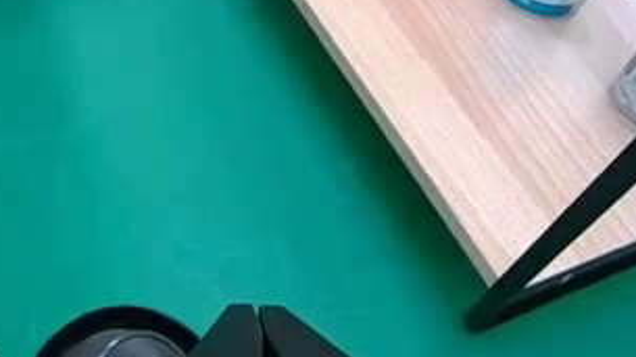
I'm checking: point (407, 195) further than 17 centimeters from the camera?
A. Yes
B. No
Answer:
A. Yes
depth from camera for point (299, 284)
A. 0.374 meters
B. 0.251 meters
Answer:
A. 0.374 meters
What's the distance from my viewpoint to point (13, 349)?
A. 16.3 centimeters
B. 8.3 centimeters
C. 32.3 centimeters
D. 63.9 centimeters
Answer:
C. 32.3 centimeters
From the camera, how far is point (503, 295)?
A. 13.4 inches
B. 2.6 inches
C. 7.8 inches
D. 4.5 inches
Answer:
A. 13.4 inches
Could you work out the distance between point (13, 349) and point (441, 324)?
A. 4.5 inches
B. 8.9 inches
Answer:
B. 8.9 inches
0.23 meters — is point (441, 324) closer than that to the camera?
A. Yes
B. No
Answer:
B. No
